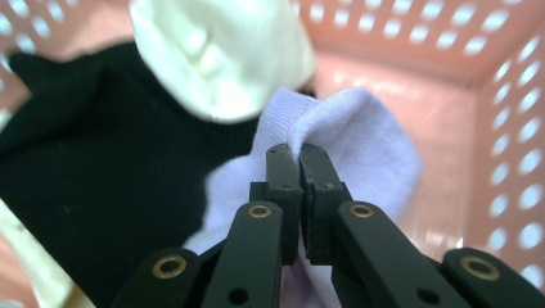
The black sock at (x=97, y=168) and the surface at (x=337, y=235): which is further from the camera?
the black sock at (x=97, y=168)
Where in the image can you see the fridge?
not in the image
Work out how far the cream sock at (x=220, y=58) is from the camera's viewpoint. Report lengths in inches. Roughly is fine. Don't use digits.
six inches
Give the pixel coordinates of the basket.
(x=451, y=84)
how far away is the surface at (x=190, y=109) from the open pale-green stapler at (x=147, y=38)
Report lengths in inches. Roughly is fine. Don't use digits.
not in view
What's the distance to the surface at (x=510, y=230) from the camera position, in inches? Roughly is fine. Don't use digits.
four inches
